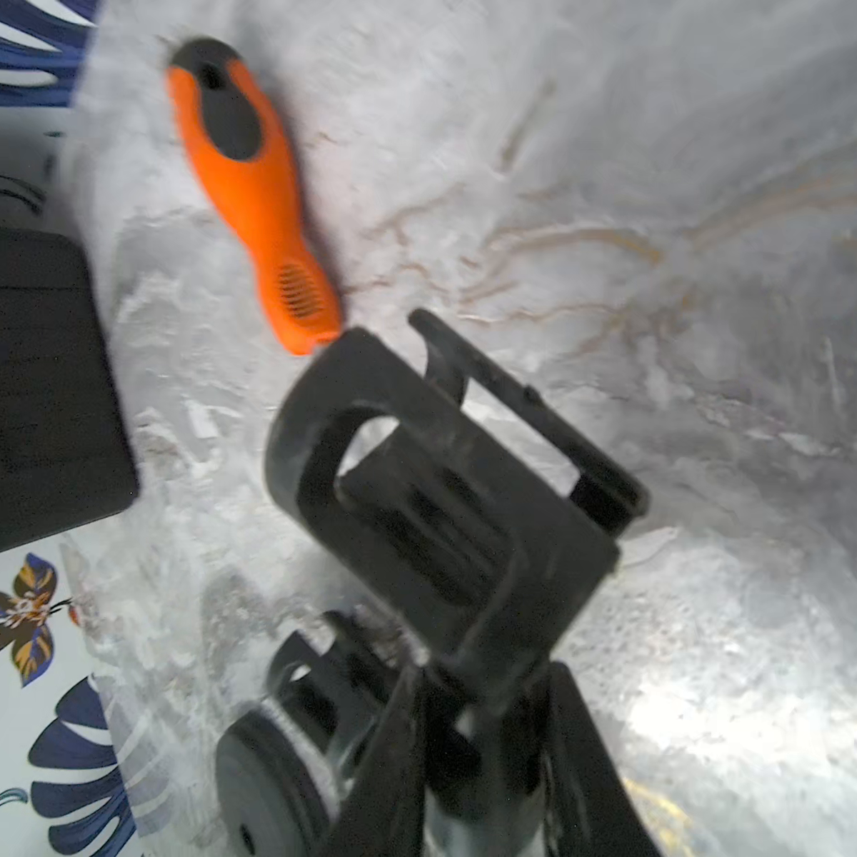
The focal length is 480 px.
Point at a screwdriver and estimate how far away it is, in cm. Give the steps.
Position in the image: (228, 120)
Edges: (218, 212), (296, 174)
Span in the image = √((296 − 218)² + (212 − 174)²) = 87 px
True span ≈ 2.9 cm
Depth = focal length × true span / span in the image = 480 × 2.9 / 87 = 16.0 cm
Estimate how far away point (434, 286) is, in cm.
15.3
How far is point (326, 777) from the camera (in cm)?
25.2
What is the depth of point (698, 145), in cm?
10.2
